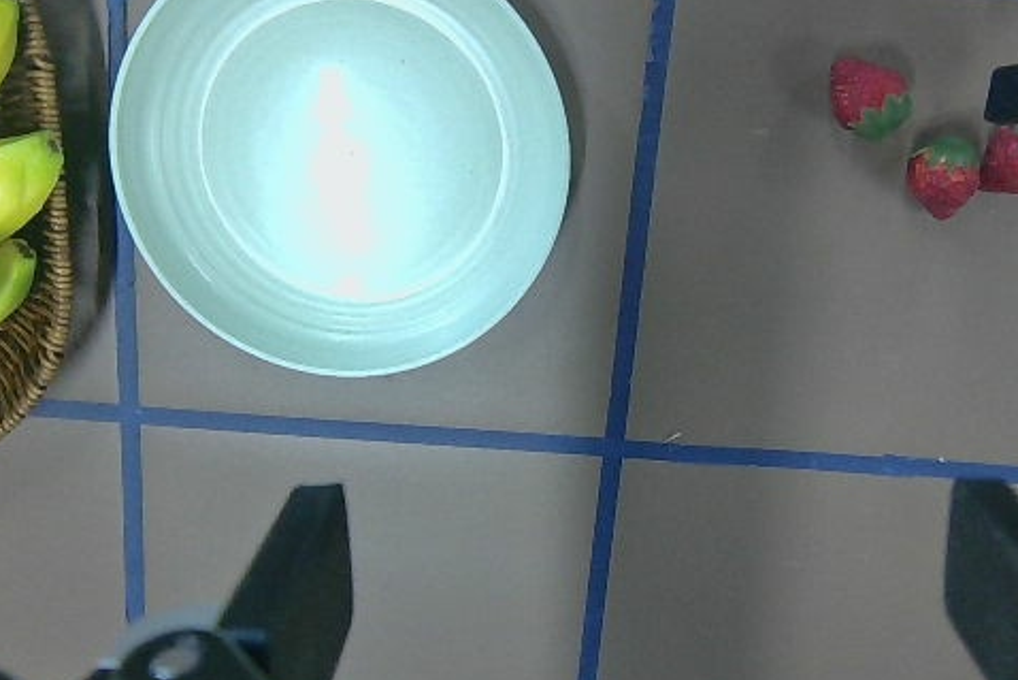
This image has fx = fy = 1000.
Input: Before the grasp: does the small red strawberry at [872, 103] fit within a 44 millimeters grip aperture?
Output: yes
